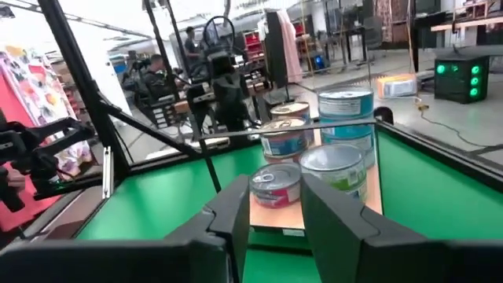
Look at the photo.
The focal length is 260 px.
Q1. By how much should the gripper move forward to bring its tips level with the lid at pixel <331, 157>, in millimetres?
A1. The remaining forward travel before the fingers are even with the lid at pixel <331, 157> is 217 millimetres.

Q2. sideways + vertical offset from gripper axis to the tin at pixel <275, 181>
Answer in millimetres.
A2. The sideways and vertical offset from the gripper's axis to the tin at pixel <275, 181> is 25 millimetres to the right and 134 millimetres down.

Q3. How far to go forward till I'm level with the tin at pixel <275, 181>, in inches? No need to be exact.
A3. The gripper's remaining advance to be level with the tin at pixel <275, 181> is 10 inches.

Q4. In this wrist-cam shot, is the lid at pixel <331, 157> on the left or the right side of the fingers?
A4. The lateral correction needed for the lid at pixel <331, 157> is to the right.

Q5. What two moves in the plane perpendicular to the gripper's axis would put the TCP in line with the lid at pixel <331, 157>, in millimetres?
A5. Aligning the claw with the lid at pixel <331, 157> in the gripper's frame takes 95 millimetres to the right and 84 millimetres down.

